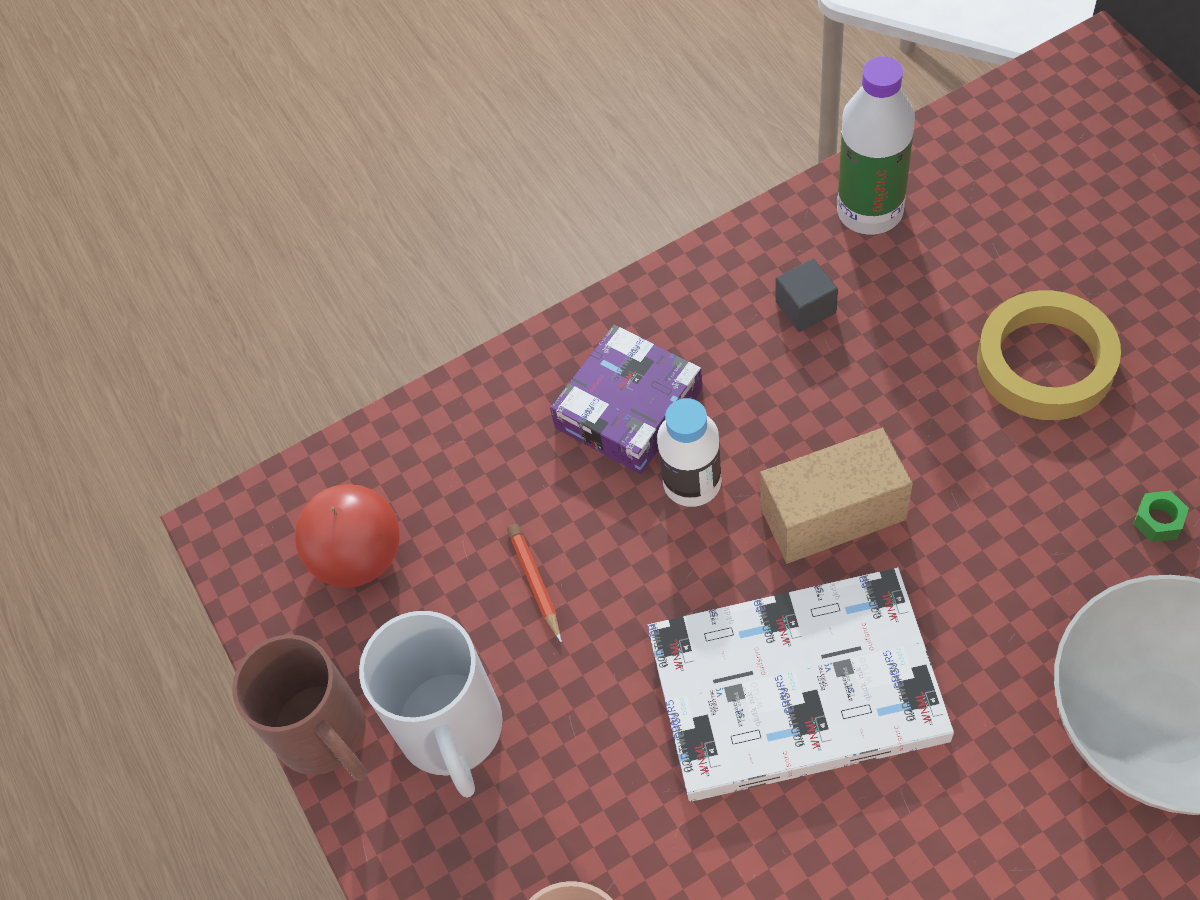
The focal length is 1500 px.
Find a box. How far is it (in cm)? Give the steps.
Location: (835, 495)
Edge pixels: (766, 520), (904, 469)
Size in pixels = √((904 - 766)² + (520 - 469)²) = 147 px
Actual size ≈ 10.7 cm
Distance from the camera = focal length × actual size / size in pixels = 1500 × 10.7 / 147 = 109.2 cm
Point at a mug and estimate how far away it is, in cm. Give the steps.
Location: (424, 683)
Edge pixels: (391, 734), (484, 672)
Size in pixels = √((484 - 391)² + (734 - 672)²) = 112 px
Actual size ≈ 7.5 cm
Distance from the camera = focal length × actual size / size in pixels = 1500 × 7.5 / 112 = 100.4 cm
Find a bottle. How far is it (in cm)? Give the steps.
Location: (875, 150)
Edge pixels: (841, 141), (910, 149)
Size in pixels = √((910 - 841)² + (149 - 141)²) = 69 px
Actual size ≈ 5.4 cm
Distance from the camera = focal length × actual size / size in pixels = 1500 × 5.4 / 69 = 117.4 cm
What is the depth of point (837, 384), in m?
1.203
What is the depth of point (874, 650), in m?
1.068
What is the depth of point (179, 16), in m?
2.775
